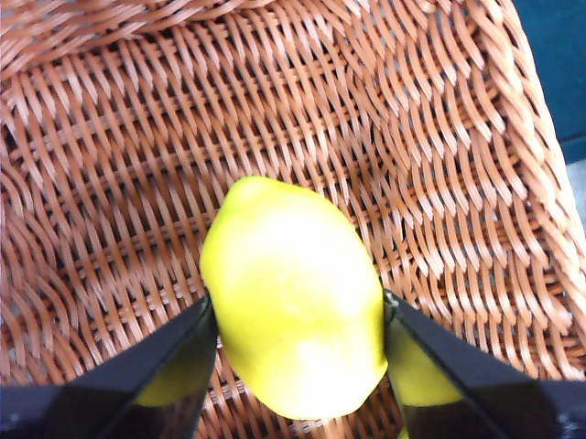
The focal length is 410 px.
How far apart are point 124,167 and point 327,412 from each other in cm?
11.2

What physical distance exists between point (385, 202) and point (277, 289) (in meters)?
0.081

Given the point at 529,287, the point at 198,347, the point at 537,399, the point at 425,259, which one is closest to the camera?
the point at 537,399

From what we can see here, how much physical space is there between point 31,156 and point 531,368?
195 millimetres

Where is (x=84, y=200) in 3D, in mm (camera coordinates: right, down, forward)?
(-79, -7, 154)

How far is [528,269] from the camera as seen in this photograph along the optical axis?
14.3 cm

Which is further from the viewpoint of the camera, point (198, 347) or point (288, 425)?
point (288, 425)

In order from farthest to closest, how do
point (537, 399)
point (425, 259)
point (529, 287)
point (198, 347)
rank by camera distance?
point (425, 259)
point (529, 287)
point (198, 347)
point (537, 399)

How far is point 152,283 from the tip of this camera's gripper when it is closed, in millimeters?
61

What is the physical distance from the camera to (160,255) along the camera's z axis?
0.160m

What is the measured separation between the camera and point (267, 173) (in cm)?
16.8

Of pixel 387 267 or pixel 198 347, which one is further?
pixel 387 267

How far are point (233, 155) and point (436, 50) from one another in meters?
0.083

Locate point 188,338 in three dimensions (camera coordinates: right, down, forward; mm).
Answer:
(-28, 29, 103)

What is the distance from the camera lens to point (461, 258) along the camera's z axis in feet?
0.519

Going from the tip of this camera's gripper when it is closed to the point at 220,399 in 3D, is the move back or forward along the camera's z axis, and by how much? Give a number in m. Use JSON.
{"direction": "forward", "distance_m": 0.031}

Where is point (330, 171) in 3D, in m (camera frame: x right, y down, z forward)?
(0.013, -0.020, 0.174)

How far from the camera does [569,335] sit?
13.9cm

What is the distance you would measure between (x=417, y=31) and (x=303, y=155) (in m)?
0.061

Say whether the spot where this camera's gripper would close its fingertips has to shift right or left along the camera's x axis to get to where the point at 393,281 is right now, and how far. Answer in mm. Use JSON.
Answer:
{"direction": "right", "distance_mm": 40}

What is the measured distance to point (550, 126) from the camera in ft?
0.425

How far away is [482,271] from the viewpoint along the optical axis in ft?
0.506

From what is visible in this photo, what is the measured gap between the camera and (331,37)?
6.80 inches

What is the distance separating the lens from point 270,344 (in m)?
0.112

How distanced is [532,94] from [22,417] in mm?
145

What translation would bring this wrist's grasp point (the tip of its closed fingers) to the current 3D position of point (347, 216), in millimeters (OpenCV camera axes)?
(20, -28, 41)
